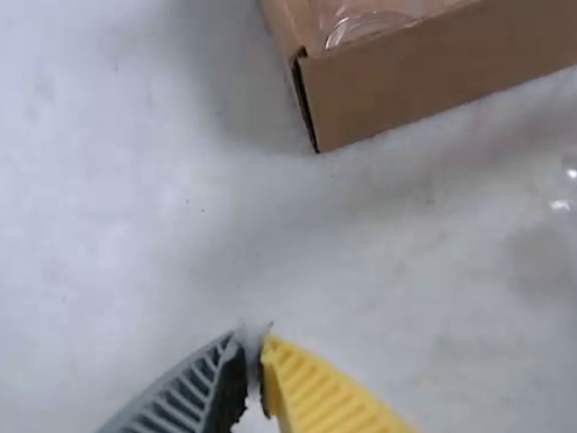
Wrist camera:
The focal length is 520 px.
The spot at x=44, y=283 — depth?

185 millimetres

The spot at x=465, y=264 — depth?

165 millimetres

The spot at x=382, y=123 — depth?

184 millimetres

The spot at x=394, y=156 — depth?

184 millimetres

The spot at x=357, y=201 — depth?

179 millimetres

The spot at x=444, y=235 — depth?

170 millimetres

